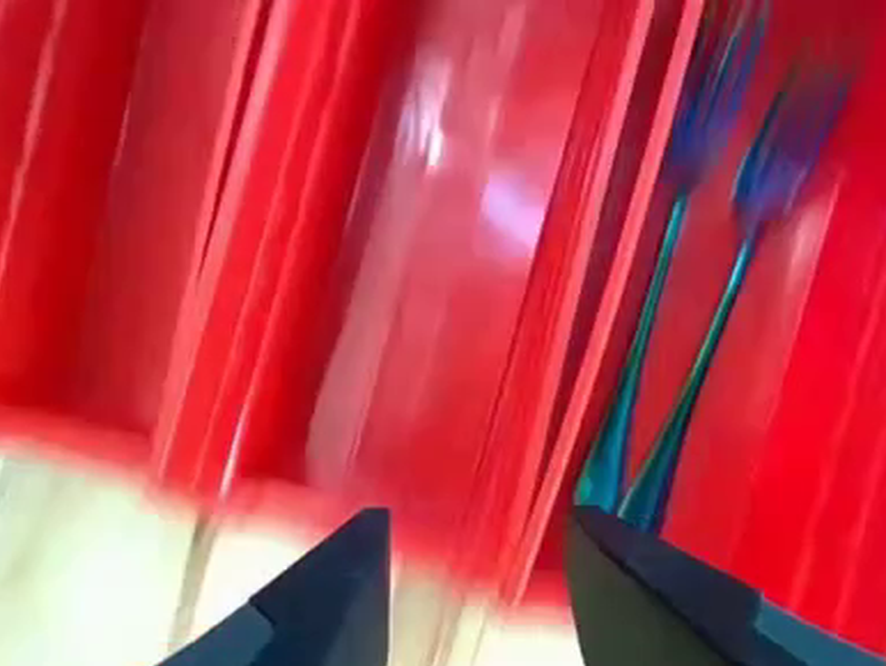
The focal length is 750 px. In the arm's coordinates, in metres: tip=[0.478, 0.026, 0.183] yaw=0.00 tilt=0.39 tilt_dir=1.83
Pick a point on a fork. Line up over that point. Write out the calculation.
Fork: pixel (806, 106)
Spot straight below the gripper: (495, 475)
Gap right in the image ~ 0.114 m
Gap up in the image ~ 0.136 m
Image right, in the arm's axes = (cos(yaw), sin(yaw)) = (cos(0.00), sin(0.00)) = (1.000, 0.000)
Image up, in the arm's axes = (-sin(yaw), cos(yaw)) = (0.000, 1.000)
Move = gap right * image right + gap up * image up = 0.114 * (1.000, 0.000) + 0.136 * (0.000, 1.000) = (0.114, 0.136) m
Target = tip + move = (0.478, 0.026) + (0.114, 0.136) = (0.592, 0.162) m
Length of the move = sqrt(0.114**2 + 0.136**2) = 0.177 m
Lined up before moving (within 0.02 m)? 0.177 >= 0.02, so no
